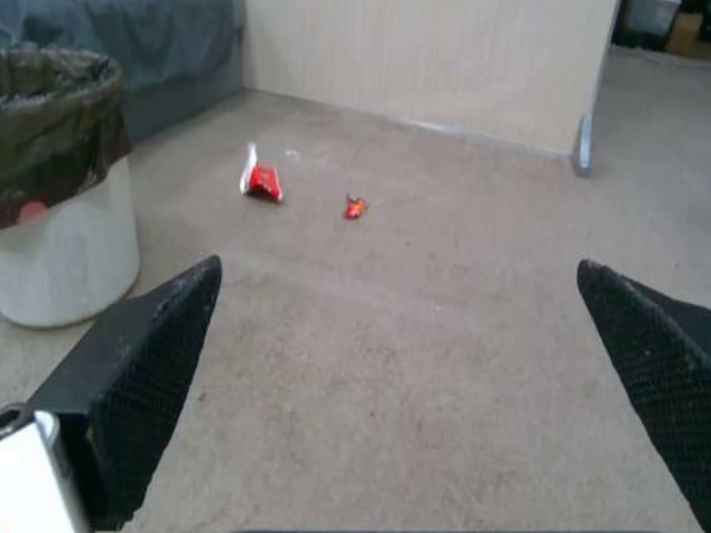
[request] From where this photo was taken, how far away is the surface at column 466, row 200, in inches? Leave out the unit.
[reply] 41.5
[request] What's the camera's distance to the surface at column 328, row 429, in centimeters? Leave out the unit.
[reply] 51.7
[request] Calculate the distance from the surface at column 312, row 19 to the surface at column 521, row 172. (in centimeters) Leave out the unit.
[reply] 83.1
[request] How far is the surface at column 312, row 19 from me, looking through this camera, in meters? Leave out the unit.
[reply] 1.465
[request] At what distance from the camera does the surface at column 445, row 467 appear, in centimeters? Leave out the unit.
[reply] 49.2
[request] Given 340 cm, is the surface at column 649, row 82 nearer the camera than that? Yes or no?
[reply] Yes
